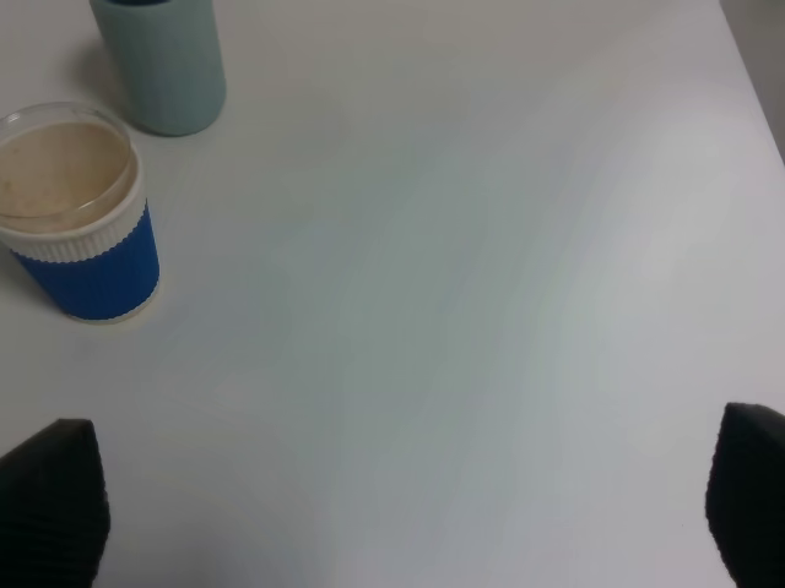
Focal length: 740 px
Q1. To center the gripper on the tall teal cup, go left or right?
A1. left

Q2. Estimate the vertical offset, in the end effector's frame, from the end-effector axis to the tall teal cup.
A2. 3.4 cm up

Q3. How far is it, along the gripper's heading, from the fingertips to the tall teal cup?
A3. roughly 33.4 cm

